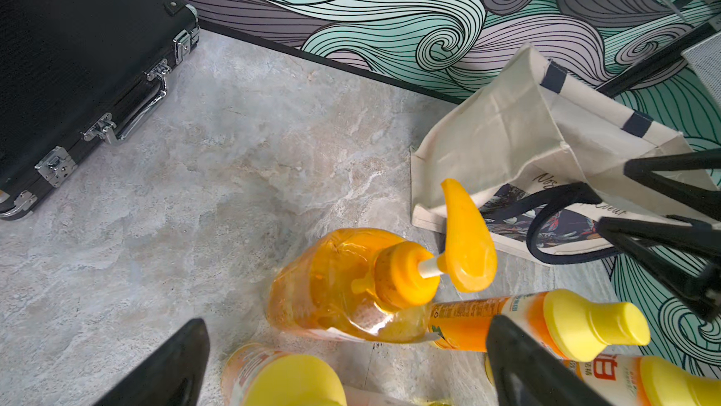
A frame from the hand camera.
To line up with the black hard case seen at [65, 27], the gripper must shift left.
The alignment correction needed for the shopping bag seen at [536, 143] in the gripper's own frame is 0.199 m to the right and 0.023 m down.
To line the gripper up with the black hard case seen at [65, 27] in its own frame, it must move 0.078 m up.
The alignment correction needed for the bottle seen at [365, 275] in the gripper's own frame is 0.012 m to the right and 0.052 m down.
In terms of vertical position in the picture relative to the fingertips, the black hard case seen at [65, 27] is further up.
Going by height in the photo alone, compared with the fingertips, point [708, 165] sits higher.
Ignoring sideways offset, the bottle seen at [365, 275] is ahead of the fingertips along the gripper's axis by 0.070 m.
